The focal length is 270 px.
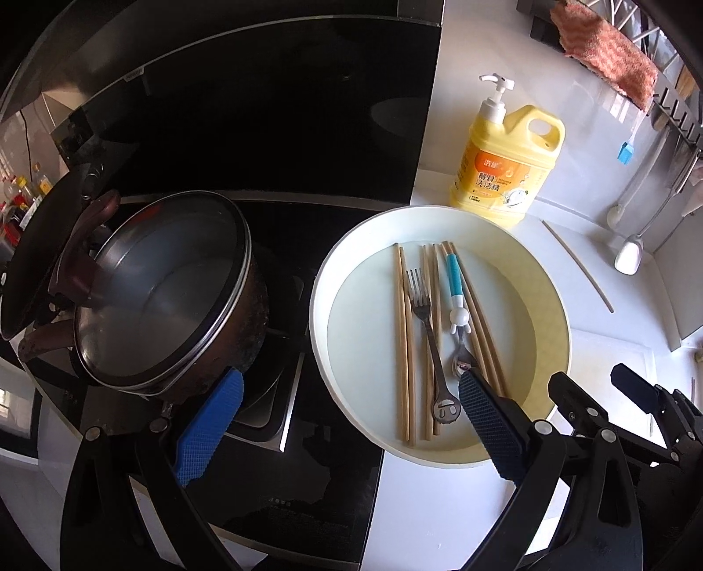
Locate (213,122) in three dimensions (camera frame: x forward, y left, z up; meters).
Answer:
(0.307, 0.209, 0.260)

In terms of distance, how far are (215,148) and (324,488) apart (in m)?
0.496

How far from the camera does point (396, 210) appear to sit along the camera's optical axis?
301 millimetres

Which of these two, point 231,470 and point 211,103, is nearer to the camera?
point 231,470

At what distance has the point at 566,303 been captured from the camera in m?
0.335

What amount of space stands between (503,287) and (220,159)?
0.476m

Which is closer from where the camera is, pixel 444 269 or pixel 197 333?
pixel 197 333

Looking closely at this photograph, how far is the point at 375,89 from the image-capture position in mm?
254

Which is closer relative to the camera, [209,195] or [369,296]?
[209,195]

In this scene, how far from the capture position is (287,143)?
1.114ft

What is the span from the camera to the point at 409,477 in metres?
0.232

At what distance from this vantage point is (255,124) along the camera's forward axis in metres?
0.312

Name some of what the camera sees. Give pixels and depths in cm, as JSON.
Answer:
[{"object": "yellow dish soap jug", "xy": [505, 171], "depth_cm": 30.3}, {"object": "lidded pot", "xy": [162, 289], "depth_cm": 26.4}, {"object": "metal fork", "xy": [424, 316], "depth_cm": 29.2}, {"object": "wide cream bowl", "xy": [558, 299], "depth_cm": 25.2}]

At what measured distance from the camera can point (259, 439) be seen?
24.8 centimetres

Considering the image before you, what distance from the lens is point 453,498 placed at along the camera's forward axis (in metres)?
0.215

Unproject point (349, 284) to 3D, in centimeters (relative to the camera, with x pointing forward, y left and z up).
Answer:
(31.8, 0.2, 1.1)

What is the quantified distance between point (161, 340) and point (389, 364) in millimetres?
251

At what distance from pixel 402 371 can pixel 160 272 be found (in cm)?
29.9
